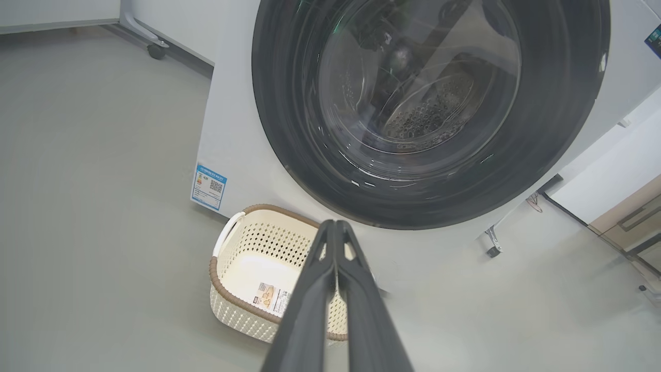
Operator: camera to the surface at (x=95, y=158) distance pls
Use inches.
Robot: 18 inches
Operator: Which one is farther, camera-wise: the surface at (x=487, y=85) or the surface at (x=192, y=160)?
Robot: the surface at (x=192, y=160)
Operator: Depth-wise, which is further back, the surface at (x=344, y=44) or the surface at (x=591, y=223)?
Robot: the surface at (x=591, y=223)
